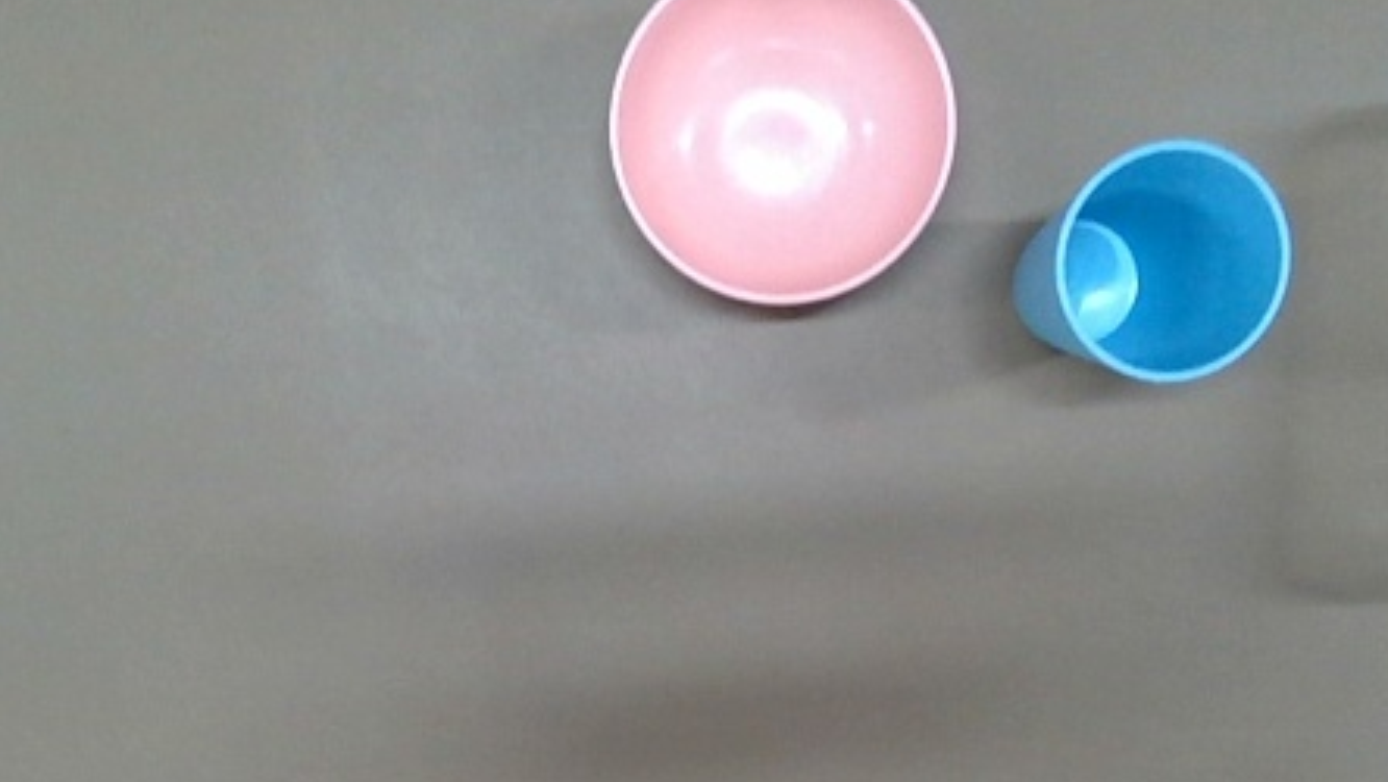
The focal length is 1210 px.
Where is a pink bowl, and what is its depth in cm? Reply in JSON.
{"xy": [783, 95], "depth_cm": 50.4}
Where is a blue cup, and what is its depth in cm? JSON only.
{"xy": [1158, 276], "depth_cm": 50.7}
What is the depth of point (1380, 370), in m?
0.536
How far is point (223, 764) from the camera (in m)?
0.567
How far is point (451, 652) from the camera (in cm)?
55.8
